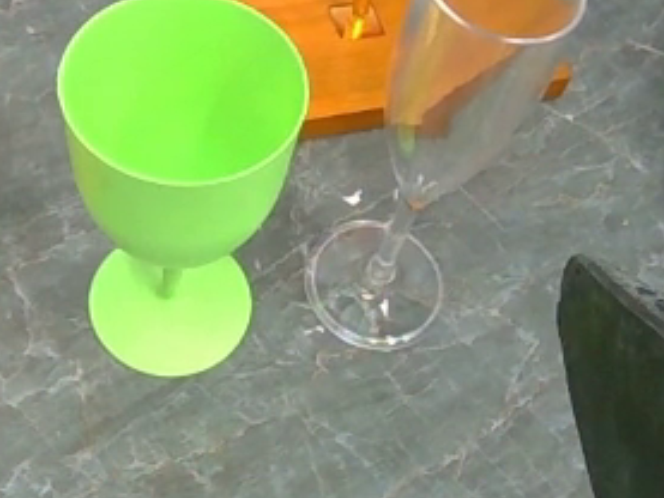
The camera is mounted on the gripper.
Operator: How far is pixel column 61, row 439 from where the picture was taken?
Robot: It's roughly 18 inches from the lens.
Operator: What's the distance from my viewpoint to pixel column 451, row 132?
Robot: The camera is 14 inches from pixel column 451, row 132.
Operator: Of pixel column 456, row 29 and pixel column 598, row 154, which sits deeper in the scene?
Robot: Pixel column 598, row 154 is the farther one.
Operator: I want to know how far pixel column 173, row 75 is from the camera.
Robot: Around 15 inches.
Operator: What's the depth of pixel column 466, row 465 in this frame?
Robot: 19 inches or so.
